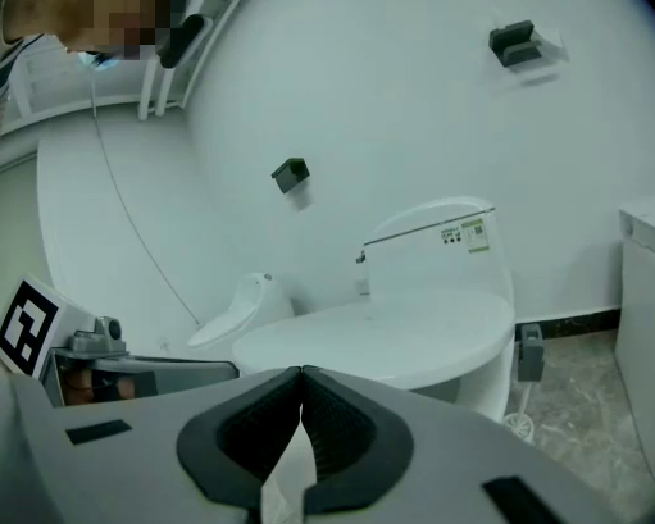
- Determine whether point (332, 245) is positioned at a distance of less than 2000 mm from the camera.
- Yep.
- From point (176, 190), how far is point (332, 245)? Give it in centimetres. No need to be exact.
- 156 cm.
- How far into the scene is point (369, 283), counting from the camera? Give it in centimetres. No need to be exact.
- 61 cm.
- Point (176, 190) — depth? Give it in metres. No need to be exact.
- 1.41 m.
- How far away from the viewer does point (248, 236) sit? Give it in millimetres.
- 1489 mm.
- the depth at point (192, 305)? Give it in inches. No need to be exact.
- 54 in.
